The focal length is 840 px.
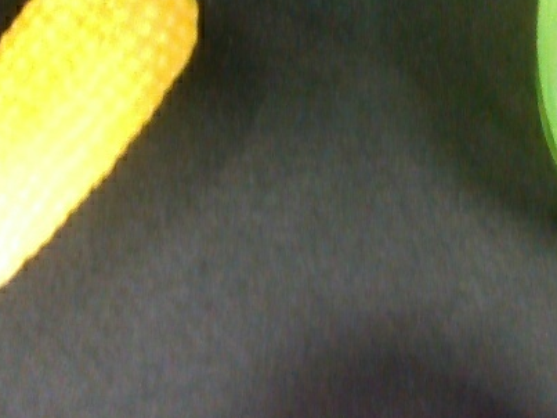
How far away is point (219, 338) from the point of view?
0.207m

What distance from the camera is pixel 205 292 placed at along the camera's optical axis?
208 millimetres

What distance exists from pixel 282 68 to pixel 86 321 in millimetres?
79

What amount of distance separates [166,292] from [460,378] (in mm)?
75

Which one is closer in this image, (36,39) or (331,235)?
(36,39)

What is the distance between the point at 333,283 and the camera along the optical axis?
206mm

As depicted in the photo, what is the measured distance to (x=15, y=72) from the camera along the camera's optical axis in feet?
0.602

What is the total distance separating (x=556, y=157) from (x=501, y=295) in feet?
0.117

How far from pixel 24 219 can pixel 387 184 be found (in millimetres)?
85

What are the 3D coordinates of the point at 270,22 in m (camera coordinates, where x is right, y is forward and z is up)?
(-0.002, 0.208, 0.046)

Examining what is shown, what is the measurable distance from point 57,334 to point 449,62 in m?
0.117

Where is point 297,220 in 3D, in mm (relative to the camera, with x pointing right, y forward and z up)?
(5, 207, -3)

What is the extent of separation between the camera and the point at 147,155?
0.209 metres

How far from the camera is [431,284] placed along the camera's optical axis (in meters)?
0.204

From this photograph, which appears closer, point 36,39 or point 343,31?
point 36,39

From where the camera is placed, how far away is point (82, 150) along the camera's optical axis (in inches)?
7.32

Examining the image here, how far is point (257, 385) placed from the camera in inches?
8.13

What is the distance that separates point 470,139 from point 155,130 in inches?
3.05

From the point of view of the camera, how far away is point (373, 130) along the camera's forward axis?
206 mm

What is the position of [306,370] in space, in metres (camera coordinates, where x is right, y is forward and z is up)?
(0.007, 0.206, -0.040)
